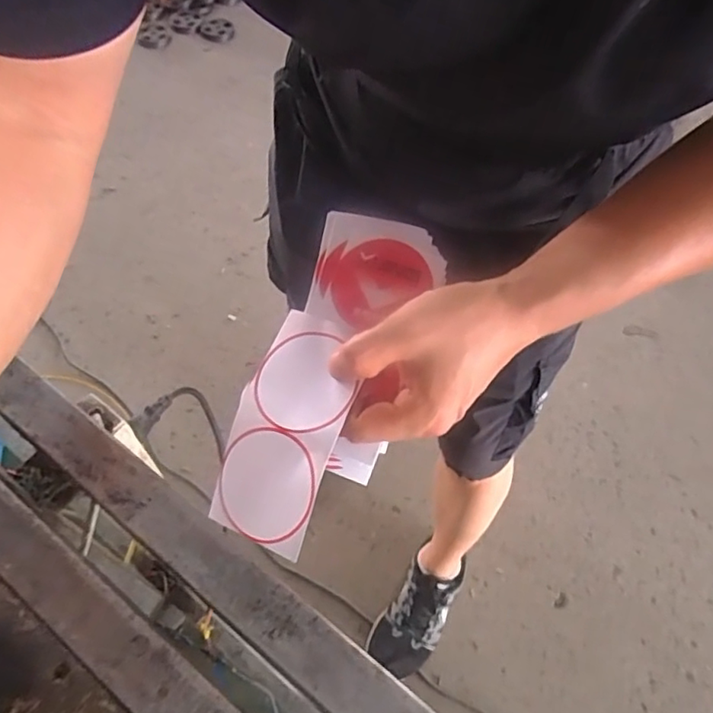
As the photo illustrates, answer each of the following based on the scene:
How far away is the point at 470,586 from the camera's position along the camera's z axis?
1.148m

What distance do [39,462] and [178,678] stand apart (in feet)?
0.972

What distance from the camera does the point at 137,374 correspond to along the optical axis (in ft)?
4.469

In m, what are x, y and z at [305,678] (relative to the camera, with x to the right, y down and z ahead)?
(-0.029, 0.181, 0.325)

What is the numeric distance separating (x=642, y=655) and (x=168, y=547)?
107.8 centimetres

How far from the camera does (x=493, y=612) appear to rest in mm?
1138

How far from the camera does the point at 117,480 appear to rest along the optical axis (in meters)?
0.378

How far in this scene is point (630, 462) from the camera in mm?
1326

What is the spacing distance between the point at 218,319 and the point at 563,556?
0.976 meters

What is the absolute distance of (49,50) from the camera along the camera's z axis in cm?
28.1

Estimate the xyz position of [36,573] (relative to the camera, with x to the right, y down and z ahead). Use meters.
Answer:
(-0.191, 0.129, 0.344)

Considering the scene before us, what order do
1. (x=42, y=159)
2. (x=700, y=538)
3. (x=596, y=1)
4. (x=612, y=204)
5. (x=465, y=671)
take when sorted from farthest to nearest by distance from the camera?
(x=700, y=538) → (x=465, y=671) → (x=612, y=204) → (x=42, y=159) → (x=596, y=1)

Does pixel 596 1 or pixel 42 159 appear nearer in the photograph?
pixel 596 1

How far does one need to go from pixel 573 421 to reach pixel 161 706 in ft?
4.036

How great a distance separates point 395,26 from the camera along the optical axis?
0.955 ft

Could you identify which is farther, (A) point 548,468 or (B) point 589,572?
(A) point 548,468

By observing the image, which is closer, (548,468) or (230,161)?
(548,468)

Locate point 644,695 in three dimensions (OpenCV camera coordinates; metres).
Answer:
(0.528, 0.622, 1.057)

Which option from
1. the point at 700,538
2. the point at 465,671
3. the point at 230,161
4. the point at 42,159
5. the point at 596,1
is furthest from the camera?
the point at 230,161

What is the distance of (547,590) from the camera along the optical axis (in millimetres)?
1160

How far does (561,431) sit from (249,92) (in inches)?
55.17

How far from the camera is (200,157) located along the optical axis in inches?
70.38

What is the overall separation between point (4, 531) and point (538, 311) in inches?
13.79
